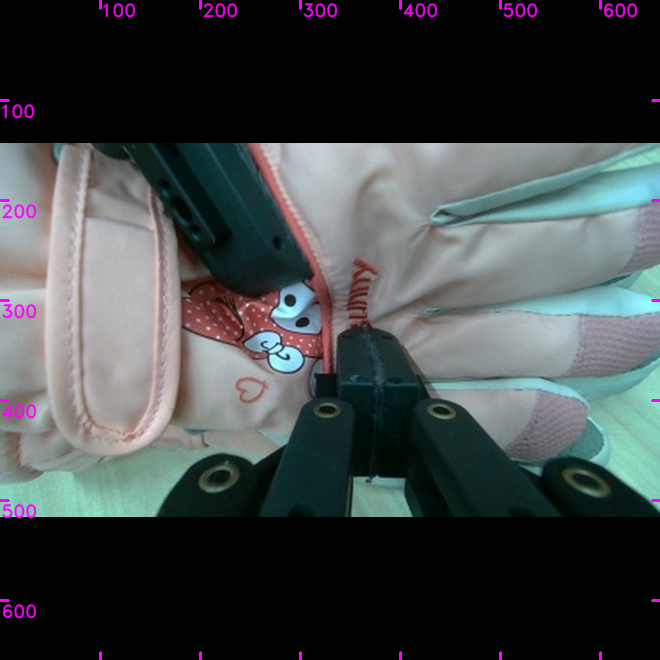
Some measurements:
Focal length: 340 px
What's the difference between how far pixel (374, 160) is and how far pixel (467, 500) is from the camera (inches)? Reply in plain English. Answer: 1.5 inches.
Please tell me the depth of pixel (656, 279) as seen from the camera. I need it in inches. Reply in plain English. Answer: Approximately 5.4 inches.
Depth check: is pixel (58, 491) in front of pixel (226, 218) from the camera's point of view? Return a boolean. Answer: false
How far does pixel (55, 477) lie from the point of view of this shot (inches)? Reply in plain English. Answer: Estimated at 4.9 inches.
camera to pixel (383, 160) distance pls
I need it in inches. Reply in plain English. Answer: It's about 3.3 inches away.
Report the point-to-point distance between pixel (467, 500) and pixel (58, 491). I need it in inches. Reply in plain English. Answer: My estimate is 5.6 inches.
